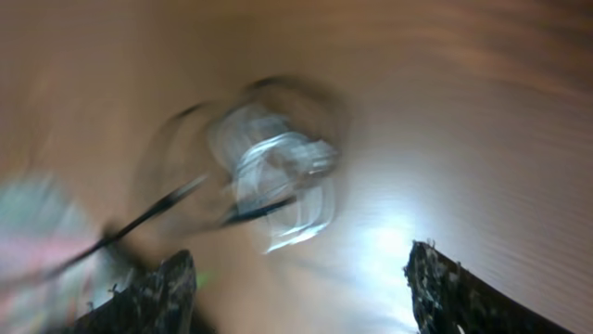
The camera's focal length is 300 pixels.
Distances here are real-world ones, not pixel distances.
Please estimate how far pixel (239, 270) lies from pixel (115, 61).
37 cm
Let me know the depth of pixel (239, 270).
35 cm
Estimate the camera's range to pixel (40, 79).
66 cm
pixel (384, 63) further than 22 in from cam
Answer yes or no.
no
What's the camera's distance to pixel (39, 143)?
71 cm
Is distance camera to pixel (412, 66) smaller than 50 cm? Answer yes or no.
yes
